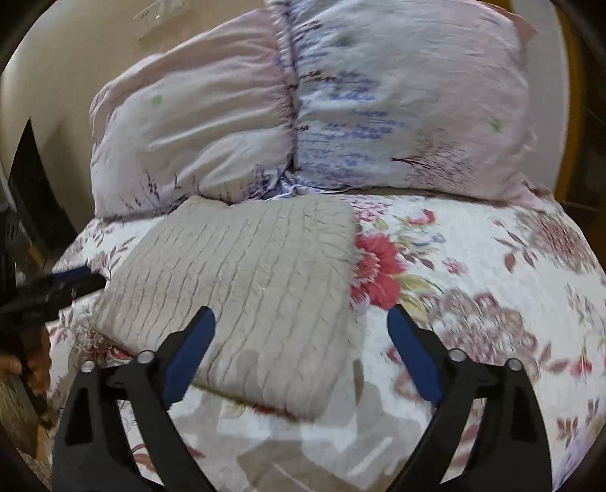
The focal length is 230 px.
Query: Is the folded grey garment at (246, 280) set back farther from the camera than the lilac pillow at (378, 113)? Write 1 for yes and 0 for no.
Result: 0
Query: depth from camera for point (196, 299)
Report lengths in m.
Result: 0.163 meters.
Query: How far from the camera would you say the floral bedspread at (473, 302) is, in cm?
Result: 16.9 centimeters.
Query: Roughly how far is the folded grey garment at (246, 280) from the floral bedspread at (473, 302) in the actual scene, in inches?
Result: 7.9 inches.
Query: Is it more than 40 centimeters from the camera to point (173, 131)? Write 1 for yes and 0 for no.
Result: 0
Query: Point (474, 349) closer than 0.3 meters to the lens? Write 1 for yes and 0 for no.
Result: 1
